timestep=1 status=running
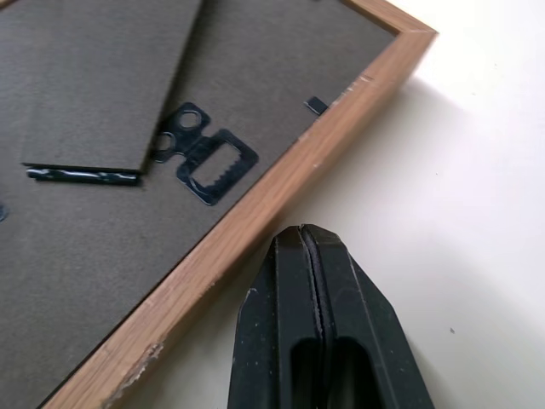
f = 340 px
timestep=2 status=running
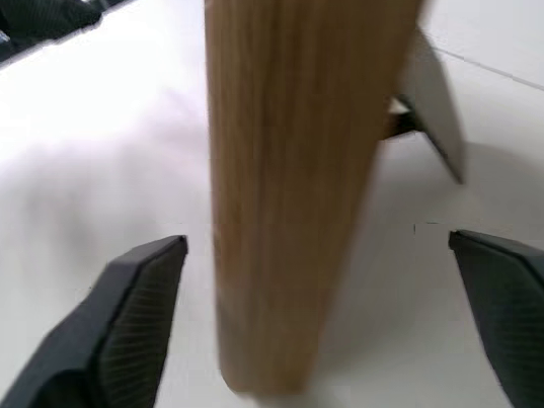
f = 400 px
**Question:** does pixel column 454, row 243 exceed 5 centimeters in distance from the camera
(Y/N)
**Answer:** Y

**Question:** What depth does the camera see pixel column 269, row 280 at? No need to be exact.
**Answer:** 9 centimeters

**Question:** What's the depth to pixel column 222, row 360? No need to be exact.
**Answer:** 12 centimeters

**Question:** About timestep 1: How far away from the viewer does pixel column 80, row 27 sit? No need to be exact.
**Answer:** 11 centimeters

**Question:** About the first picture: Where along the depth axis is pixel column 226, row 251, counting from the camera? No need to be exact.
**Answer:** 8 centimeters

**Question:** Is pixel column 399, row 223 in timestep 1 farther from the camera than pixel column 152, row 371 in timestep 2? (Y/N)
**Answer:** Y

